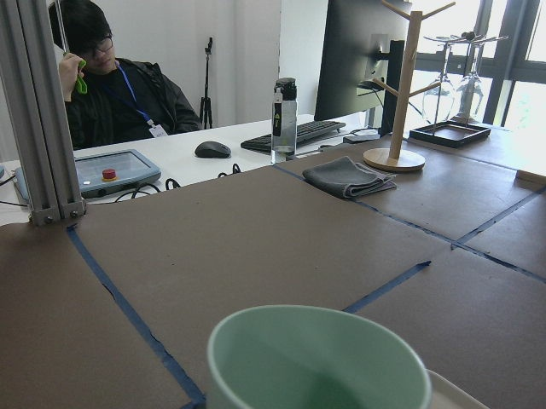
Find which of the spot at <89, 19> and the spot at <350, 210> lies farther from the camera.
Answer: spot at <89, 19>
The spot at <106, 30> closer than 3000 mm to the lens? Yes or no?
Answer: Yes
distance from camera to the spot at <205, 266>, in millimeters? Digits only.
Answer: 471
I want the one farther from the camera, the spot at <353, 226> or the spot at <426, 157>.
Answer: spot at <426, 157>
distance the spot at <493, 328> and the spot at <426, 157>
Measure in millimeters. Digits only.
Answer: 577
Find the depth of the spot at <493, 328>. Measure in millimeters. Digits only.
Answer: 382
